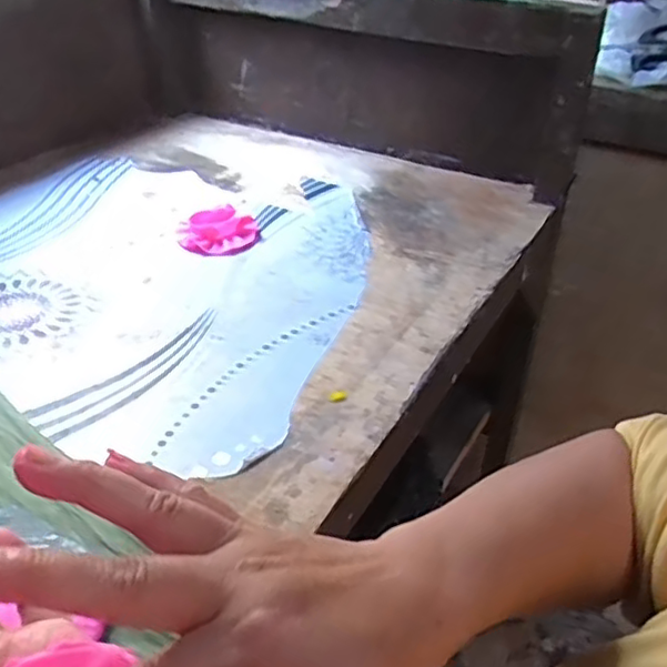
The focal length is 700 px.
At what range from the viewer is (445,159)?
0.788 m

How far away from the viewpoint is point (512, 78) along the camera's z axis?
2.238 ft

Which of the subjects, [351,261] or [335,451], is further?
[351,261]

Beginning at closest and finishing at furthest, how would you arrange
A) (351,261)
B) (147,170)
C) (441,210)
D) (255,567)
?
(255,567) < (351,261) < (441,210) < (147,170)

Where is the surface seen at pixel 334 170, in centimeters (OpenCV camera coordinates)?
(0.2, -18.0, 78.3)

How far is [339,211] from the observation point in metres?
0.707

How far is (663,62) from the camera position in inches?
27.74

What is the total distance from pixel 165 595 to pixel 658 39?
2.454 ft

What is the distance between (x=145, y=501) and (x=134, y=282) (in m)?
0.386

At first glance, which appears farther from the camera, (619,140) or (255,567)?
(619,140)

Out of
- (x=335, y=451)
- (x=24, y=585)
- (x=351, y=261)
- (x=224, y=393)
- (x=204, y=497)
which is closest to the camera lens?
(x=24, y=585)

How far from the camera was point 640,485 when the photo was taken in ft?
1.079

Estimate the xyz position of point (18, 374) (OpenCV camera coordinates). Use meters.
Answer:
(-0.215, 0.028, 0.491)

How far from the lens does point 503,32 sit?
659 millimetres

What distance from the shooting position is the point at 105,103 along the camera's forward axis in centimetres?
89.9

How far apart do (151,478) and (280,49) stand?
0.688 meters

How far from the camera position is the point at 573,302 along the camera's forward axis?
852mm

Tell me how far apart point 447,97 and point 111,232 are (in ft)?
1.238

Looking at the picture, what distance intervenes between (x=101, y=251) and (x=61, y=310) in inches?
3.94

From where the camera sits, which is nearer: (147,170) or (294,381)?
(294,381)

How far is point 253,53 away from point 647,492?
72.0 centimetres

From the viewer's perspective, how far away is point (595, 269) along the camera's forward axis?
0.812m

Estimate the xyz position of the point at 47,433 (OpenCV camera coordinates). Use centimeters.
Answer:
(-17.7, 6.2, 44.2)
